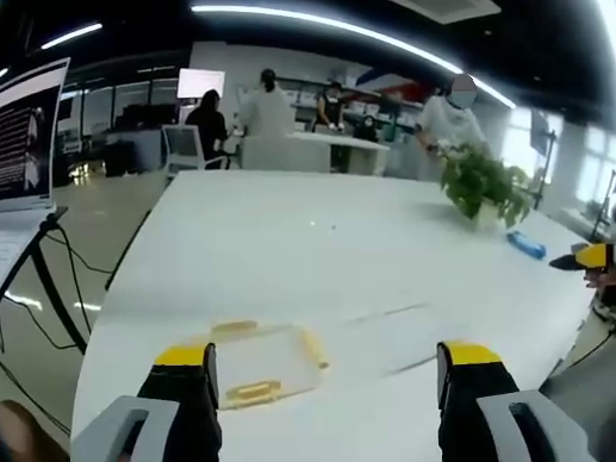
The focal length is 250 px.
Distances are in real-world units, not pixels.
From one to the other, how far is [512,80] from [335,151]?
12.916 feet

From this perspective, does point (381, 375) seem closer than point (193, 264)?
Yes

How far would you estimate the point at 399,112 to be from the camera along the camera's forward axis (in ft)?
13.614

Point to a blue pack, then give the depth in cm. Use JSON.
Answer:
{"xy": [524, 244], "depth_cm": 66.1}

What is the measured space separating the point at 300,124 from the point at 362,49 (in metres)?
2.102

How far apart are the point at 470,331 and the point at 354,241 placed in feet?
1.125

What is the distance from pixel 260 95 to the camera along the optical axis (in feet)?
6.903

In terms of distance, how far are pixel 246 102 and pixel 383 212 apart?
2.009m

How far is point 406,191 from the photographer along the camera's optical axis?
114.1 centimetres

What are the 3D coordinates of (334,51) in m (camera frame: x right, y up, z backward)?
(0.460, 3.583, -4.127)

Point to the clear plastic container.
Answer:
[259, 363]

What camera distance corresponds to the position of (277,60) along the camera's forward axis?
406.8 centimetres

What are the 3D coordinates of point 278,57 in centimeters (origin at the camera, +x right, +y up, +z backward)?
(-63.8, 333.5, -404.7)

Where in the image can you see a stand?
[18,270]

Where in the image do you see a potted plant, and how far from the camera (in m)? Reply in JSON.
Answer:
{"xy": [485, 185], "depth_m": 0.683}

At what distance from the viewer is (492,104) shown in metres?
4.025

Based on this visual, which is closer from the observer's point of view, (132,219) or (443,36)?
(132,219)

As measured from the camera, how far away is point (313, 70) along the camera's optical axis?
4.323 m

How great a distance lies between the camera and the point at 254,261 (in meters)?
0.485

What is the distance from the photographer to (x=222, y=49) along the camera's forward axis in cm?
368.9

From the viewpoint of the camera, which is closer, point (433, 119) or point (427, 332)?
point (427, 332)
